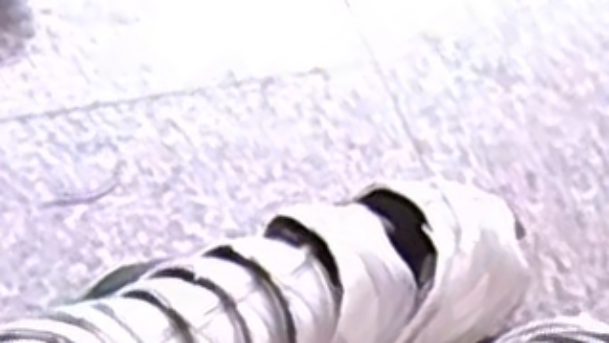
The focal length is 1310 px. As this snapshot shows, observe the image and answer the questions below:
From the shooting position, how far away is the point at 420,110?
118.7cm

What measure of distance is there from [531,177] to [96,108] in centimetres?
37.9

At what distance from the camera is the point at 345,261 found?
2.927 ft

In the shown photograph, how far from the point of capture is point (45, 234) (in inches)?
40.81

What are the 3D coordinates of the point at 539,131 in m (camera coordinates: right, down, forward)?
(0.206, -0.035, 1.178)

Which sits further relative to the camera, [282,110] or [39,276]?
[282,110]

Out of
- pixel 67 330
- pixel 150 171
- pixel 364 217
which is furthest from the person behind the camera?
pixel 150 171

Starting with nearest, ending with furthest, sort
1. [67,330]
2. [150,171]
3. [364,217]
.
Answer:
[67,330] → [364,217] → [150,171]

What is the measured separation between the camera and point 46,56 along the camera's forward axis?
3.795 feet

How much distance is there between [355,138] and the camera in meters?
1.156

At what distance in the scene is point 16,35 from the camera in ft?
3.869

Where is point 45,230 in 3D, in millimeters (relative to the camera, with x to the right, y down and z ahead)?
(-209, 47, 1039)

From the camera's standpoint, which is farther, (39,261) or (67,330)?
(39,261)

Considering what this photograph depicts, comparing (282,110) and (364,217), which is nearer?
(364,217)

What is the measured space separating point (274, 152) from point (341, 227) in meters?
0.209

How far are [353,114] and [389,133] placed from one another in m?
0.039

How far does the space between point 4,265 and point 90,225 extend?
0.079 meters

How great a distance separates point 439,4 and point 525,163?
0.653m

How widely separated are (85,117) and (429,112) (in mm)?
307

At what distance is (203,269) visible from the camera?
2.975 ft

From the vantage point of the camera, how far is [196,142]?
113.4 centimetres

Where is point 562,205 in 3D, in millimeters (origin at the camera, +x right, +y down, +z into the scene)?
(215, 30, 1115)

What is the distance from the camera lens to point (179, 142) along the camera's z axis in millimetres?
1130
